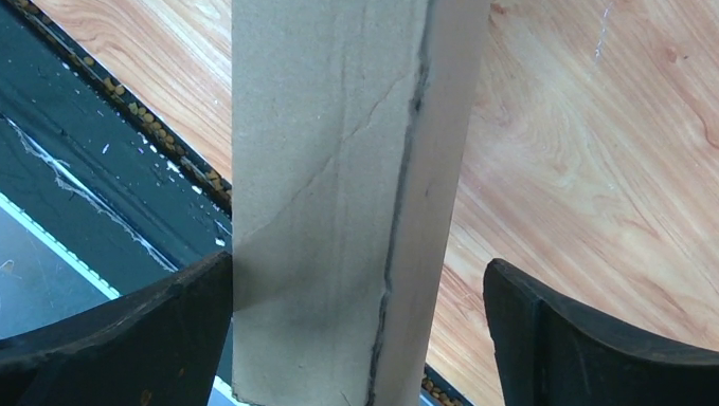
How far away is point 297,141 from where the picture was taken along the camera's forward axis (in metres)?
0.126

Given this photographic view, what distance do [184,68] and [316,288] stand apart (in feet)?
0.745

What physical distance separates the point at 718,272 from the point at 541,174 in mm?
143

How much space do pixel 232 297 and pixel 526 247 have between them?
229 mm

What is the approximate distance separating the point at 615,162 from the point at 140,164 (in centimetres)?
32.8

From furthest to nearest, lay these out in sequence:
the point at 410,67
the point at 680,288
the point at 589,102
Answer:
1. the point at 680,288
2. the point at 589,102
3. the point at 410,67

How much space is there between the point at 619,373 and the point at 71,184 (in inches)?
14.87

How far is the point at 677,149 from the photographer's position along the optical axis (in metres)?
0.279

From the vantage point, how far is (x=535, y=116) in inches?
11.22

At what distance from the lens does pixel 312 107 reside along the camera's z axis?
0.401 ft

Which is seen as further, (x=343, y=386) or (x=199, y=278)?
(x=343, y=386)

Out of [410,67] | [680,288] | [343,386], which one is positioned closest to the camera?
[410,67]

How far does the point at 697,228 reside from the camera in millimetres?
293

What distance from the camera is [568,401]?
0.080 meters

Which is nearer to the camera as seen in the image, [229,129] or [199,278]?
[199,278]

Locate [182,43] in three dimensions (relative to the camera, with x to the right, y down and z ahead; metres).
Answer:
(-0.115, -0.104, 0.301)

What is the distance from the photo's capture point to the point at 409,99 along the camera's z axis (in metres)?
0.117

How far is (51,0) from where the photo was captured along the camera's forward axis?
0.998 ft

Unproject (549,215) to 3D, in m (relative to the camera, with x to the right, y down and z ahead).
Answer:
(0.129, 0.008, 0.303)

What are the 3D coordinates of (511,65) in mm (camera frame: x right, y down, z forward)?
(94, -85, 277)

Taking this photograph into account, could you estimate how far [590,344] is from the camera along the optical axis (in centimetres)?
7.3

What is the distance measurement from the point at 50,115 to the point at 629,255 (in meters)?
0.419

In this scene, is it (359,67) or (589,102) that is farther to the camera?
(589,102)
